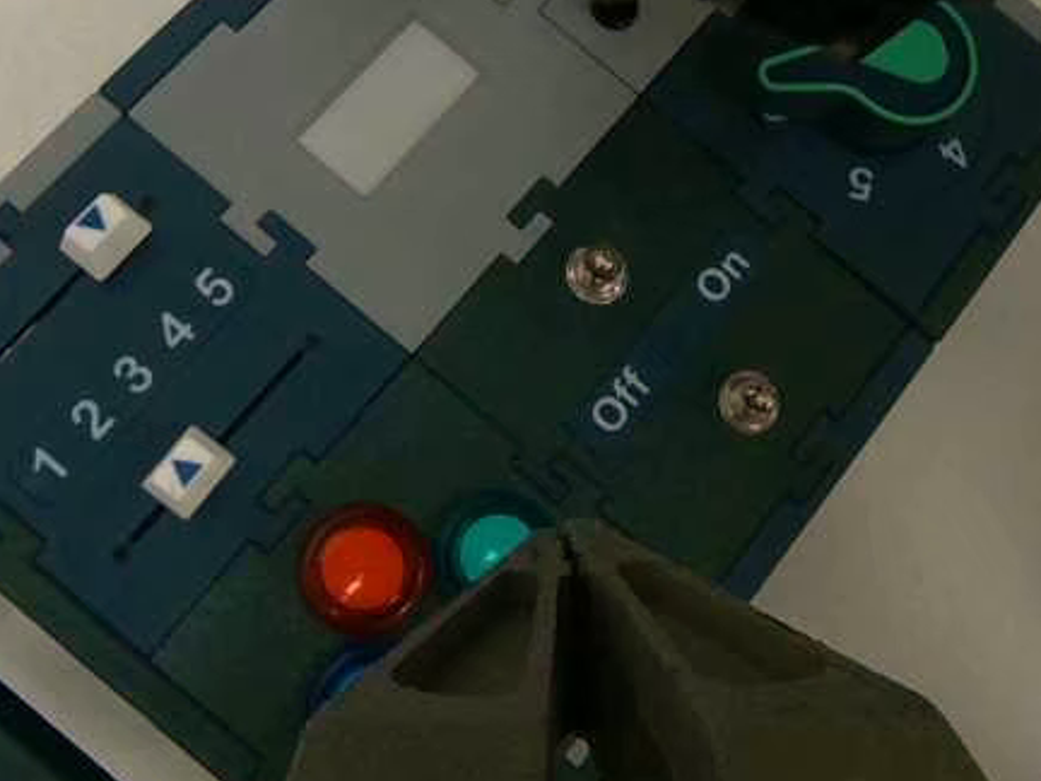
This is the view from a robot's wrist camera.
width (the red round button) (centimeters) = 3
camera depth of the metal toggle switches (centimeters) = 28
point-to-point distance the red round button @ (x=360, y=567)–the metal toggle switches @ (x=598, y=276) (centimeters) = 10
